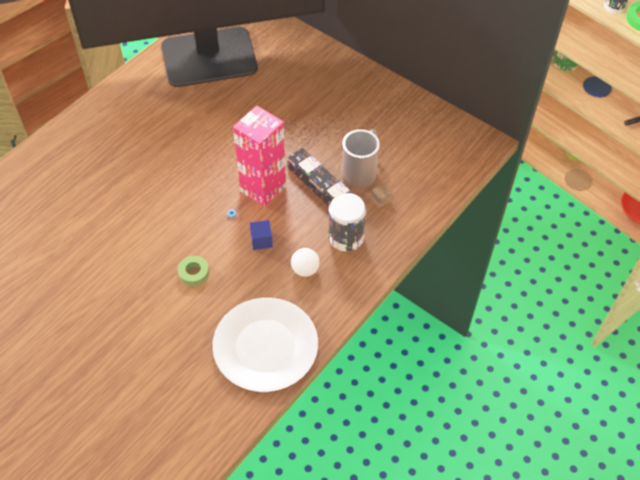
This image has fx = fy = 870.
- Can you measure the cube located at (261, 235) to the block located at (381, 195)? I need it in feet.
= 0.9
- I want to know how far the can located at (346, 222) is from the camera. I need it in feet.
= 5.7
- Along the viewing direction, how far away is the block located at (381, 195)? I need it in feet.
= 6.1
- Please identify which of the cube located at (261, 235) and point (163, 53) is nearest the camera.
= cube located at (261, 235)
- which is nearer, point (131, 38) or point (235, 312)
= point (235, 312)
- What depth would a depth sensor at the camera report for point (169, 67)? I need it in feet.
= 6.9
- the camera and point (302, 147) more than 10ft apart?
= No.
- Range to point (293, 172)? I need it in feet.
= 6.4
